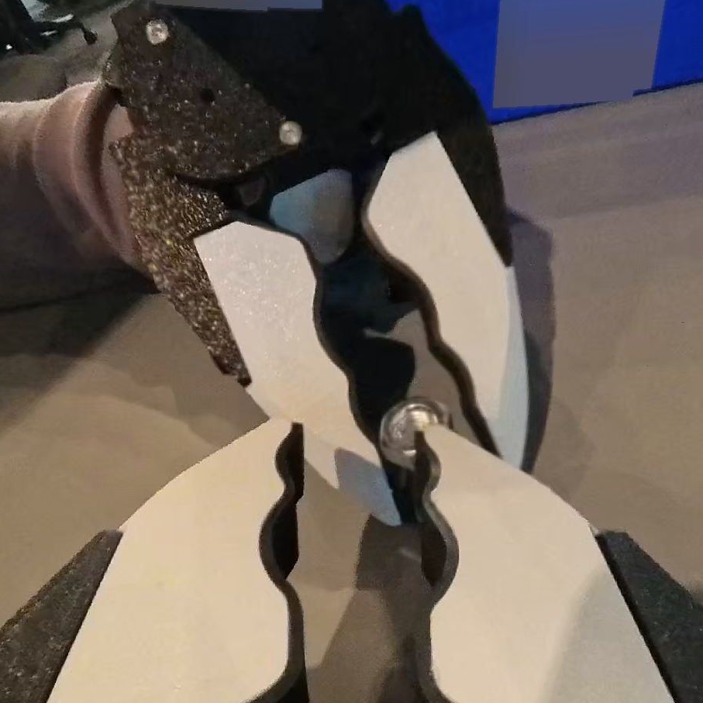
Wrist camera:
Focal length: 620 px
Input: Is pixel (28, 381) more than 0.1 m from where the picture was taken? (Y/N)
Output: Y
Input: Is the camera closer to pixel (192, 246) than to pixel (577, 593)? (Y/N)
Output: N
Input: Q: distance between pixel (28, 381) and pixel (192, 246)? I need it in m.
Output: approx. 0.160 m
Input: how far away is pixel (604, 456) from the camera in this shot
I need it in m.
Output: approx. 0.177 m
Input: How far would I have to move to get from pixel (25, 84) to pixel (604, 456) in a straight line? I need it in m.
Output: approx. 2.064 m
